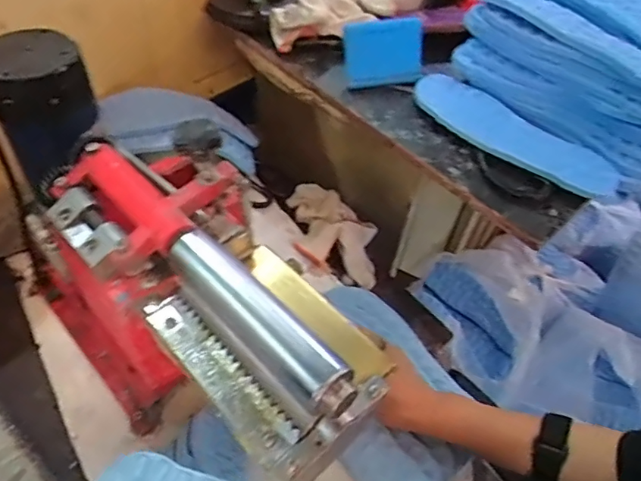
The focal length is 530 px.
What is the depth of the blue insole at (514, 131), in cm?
60.3
